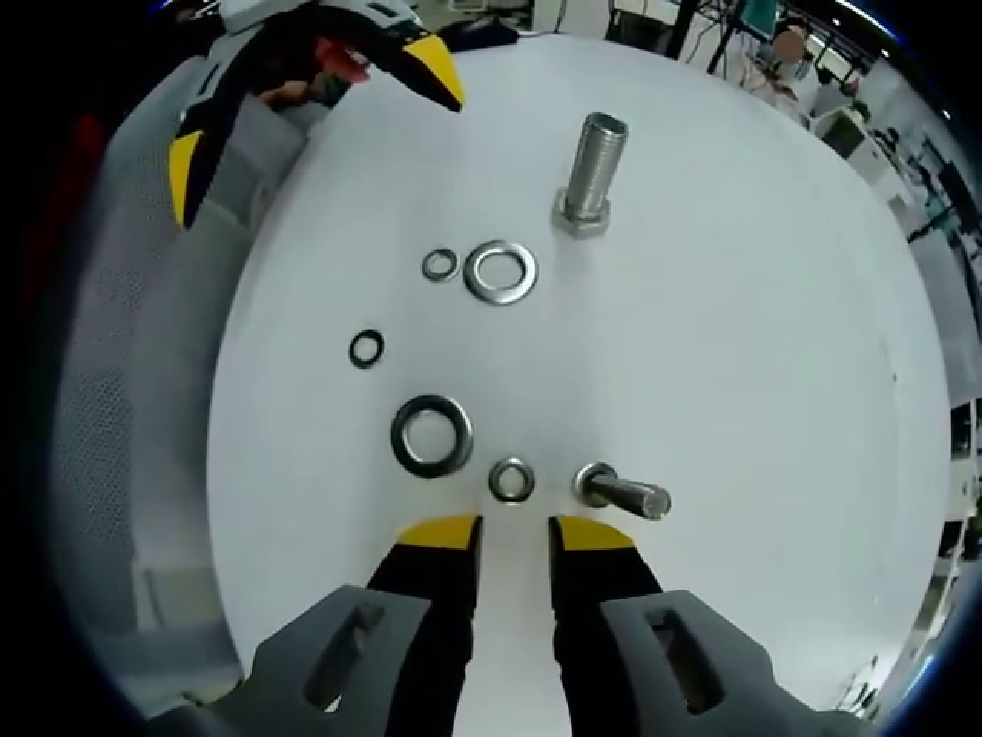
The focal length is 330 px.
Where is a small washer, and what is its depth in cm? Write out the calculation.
Location: (510, 464)
Endpoints: (491, 470), (532, 491)
Apparent size = √((532 − 491)² + (491 − 470)²) = 46 px
True size ≈ 1.9 cm
Distance from the camera = focal length × true size / apparent size = 330 × 1.9 / 46 = 13.6 cm
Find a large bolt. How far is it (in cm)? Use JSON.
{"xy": [580, 211], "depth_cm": 14.5}
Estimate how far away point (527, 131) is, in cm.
18.1
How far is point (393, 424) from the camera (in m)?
0.134
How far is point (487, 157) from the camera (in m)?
0.174
